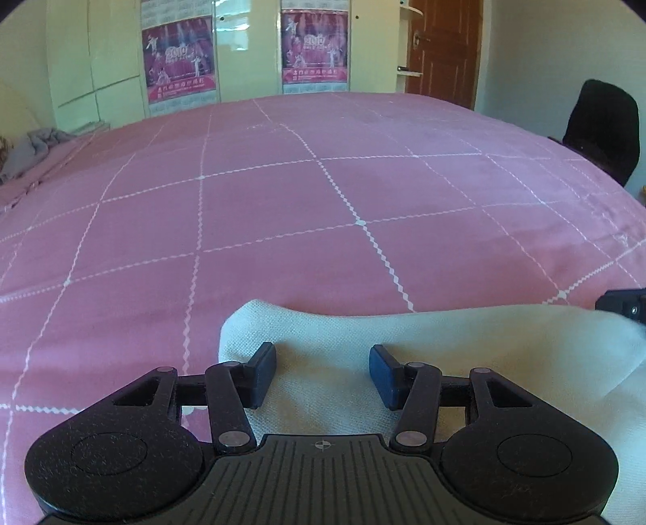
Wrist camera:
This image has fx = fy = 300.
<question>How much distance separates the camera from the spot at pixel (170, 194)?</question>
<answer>0.330 meters</answer>
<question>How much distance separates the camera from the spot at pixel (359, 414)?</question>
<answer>0.125 meters</answer>
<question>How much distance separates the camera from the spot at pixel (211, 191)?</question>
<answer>0.328 meters</answer>
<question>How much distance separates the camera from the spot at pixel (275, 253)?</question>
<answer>0.247 meters</answer>
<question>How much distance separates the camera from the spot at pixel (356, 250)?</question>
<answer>0.249 meters</answer>
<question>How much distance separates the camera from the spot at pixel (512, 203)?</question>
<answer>0.324 meters</answer>
